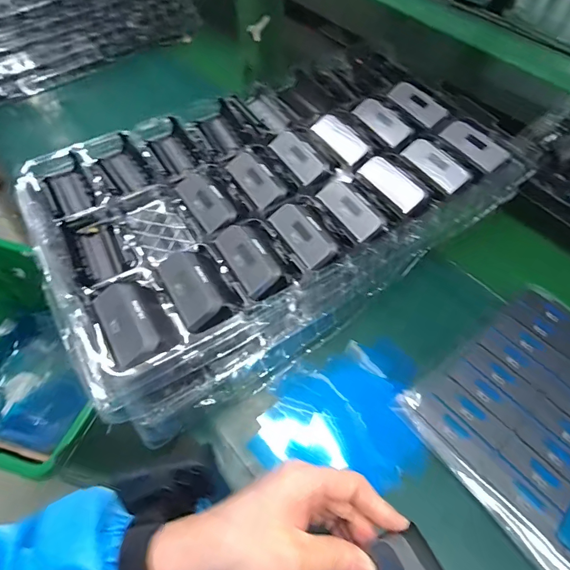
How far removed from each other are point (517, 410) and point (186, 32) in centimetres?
85.0

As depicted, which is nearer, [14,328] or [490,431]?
[490,431]

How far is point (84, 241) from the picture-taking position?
395mm

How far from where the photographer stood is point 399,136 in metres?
0.452

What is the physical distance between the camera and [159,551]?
9.25 inches

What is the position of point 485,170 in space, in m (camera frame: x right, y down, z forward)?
(0.221, -0.126, 0.436)

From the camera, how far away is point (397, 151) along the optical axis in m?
0.449

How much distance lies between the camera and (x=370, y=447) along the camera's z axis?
39.8cm

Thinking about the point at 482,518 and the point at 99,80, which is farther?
the point at 99,80

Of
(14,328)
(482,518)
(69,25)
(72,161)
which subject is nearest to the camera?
(482,518)

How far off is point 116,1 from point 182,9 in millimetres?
125

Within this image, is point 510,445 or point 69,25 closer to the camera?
point 510,445

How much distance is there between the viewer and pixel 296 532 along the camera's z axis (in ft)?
0.744

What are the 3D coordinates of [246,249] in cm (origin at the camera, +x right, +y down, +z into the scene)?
(-3.5, -3.3, 36.6)

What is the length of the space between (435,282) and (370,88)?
0.267 m

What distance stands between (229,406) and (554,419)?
12.17 inches

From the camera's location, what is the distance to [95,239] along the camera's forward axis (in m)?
0.399

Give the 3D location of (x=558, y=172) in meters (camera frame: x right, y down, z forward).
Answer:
(0.381, -0.158, 0.550)

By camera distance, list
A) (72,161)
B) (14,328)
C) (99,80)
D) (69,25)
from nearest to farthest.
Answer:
1. (72,161)
2. (69,25)
3. (99,80)
4. (14,328)

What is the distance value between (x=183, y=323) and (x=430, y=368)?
25.3 centimetres

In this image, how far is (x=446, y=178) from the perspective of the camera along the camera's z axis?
41.8cm

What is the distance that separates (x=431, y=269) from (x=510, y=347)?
117 mm

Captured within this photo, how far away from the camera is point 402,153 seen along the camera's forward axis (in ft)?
1.466
